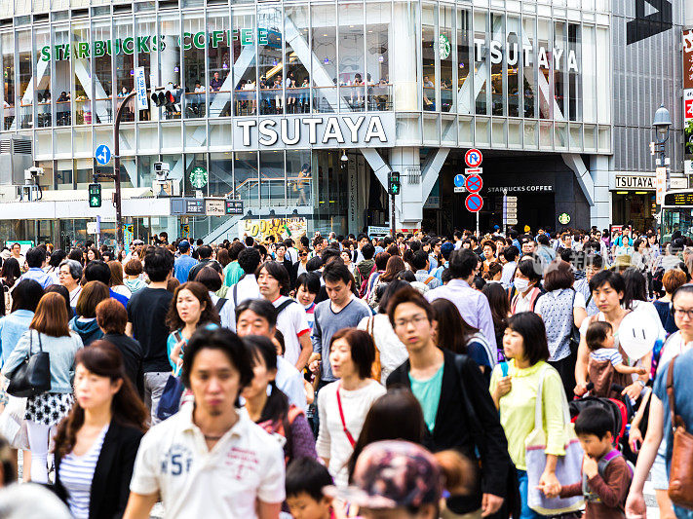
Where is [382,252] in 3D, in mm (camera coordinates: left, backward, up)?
(-482, -13988, 91)

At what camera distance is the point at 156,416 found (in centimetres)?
750

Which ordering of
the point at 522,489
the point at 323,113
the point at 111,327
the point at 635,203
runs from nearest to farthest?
1. the point at 522,489
2. the point at 111,327
3. the point at 323,113
4. the point at 635,203

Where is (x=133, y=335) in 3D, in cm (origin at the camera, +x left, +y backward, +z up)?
(183, -900, -65)

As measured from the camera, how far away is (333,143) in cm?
4026

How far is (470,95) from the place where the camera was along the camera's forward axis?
41.7 meters

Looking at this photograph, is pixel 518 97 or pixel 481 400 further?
pixel 518 97

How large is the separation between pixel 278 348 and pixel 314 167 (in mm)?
34682

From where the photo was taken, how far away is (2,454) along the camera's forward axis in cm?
283

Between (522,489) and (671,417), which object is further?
(522,489)

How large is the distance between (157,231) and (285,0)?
33.7 ft

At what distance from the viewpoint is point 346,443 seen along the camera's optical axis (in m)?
5.29

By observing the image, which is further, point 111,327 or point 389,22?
point 389,22

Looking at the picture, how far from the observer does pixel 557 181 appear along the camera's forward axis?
46.3 m

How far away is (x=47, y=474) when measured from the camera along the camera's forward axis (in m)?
8.04

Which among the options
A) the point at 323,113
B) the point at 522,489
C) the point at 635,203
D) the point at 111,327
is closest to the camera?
the point at 522,489

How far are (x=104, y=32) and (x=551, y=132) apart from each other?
18943mm

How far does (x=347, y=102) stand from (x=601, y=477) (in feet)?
113

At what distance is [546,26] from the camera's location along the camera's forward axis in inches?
1717

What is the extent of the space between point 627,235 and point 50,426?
27.4 meters

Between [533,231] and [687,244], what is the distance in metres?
27.4

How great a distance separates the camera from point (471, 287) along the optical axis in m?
8.87

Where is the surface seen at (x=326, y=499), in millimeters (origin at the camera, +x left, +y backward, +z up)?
(92, -4685, -1073)
